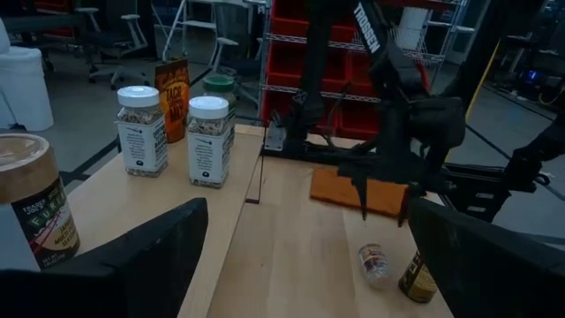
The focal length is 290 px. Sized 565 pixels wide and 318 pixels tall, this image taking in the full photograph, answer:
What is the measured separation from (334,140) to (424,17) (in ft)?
5.986

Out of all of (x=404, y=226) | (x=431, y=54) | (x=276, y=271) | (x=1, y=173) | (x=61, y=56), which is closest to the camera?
(x=1, y=173)

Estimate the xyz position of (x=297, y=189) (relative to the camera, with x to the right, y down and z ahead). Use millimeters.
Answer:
(27, 61, 627)

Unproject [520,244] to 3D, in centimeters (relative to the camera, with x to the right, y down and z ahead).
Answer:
(5.7, 2.0, 6.9)

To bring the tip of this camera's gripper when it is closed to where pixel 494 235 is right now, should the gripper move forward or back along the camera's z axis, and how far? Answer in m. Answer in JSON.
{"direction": "back", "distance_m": 0.036}

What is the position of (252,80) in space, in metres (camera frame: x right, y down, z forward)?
(-0.382, -0.946, 3.354)

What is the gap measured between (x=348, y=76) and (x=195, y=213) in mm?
2058

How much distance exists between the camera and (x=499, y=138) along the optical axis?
325.2 cm

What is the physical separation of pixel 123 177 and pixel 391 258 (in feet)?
1.412

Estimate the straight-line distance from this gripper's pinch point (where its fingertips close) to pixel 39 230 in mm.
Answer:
202

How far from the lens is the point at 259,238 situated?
489 mm

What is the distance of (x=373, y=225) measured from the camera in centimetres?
55.4

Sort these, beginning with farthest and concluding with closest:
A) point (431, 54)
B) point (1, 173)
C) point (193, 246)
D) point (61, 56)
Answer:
point (61, 56)
point (431, 54)
point (1, 173)
point (193, 246)

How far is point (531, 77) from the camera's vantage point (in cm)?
479.1

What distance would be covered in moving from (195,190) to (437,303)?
1.256 ft

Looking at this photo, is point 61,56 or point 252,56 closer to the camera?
point 252,56

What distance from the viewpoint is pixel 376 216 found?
0.577 meters

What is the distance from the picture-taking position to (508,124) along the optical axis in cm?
372.3

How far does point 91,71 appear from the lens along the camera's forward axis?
338.2 cm

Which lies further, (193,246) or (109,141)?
(109,141)

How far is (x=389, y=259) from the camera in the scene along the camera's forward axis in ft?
1.583

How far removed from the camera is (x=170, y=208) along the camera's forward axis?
320mm

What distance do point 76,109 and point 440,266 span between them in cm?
330.7

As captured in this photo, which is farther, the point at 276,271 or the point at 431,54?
the point at 431,54

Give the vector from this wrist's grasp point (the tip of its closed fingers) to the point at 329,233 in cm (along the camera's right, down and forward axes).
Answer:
(7.2, 11.2, 40.9)

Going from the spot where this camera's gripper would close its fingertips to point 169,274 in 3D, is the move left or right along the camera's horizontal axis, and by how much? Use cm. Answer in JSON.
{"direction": "left", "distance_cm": 4.2}

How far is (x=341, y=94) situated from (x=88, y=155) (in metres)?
1.842
